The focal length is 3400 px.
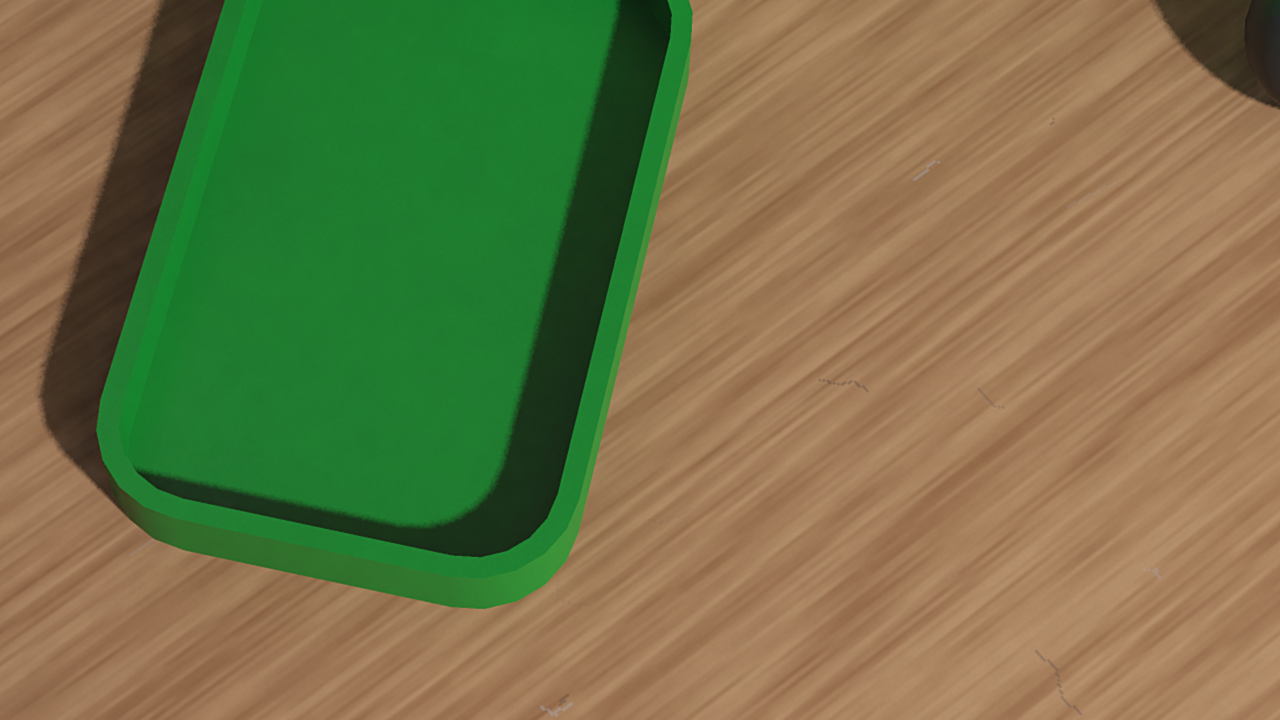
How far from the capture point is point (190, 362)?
78.1 centimetres

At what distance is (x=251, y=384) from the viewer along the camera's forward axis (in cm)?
77.9

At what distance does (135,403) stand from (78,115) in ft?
0.264

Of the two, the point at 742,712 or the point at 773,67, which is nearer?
the point at 742,712

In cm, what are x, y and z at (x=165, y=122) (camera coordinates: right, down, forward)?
(-11.3, -5.7, 81.1)

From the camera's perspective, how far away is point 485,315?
788mm

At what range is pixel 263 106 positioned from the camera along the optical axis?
2.656 feet

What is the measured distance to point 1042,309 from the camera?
2.608ft

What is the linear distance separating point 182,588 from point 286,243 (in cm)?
8.7

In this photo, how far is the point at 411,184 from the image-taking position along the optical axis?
80.2 cm

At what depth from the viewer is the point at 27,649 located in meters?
0.755

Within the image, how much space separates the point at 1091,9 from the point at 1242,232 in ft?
0.225

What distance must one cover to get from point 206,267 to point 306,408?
43 millimetres

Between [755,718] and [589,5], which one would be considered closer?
[755,718]

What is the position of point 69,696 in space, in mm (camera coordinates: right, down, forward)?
(-126, 74, 750)

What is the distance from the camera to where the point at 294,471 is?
2.528 ft

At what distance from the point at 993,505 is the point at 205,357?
184mm

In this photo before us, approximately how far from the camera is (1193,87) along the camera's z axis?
0.821 m

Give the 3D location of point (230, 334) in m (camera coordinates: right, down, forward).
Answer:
(-0.094, -0.006, 0.785)

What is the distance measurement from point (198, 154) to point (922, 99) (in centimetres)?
17.3
